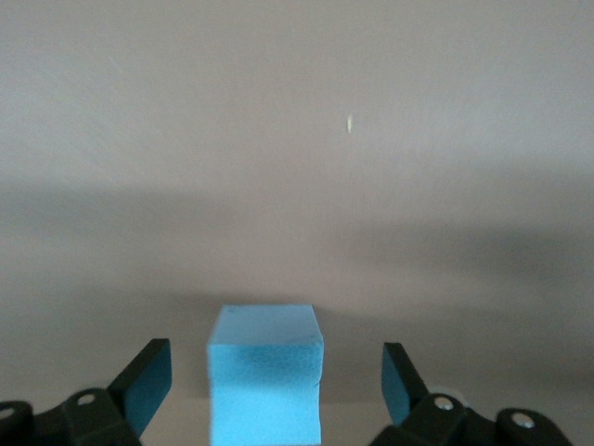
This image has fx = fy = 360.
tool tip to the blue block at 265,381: 0.024m
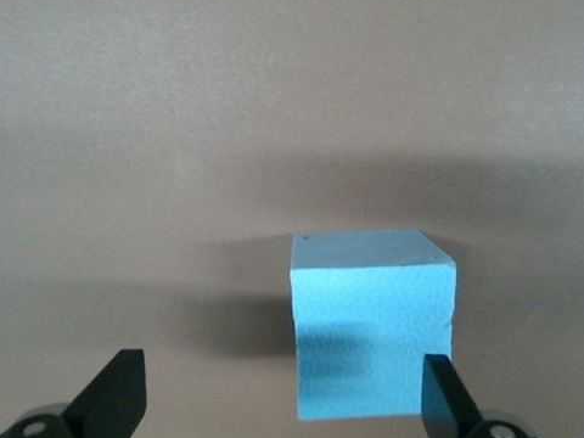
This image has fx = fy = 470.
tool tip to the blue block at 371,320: 0.037m
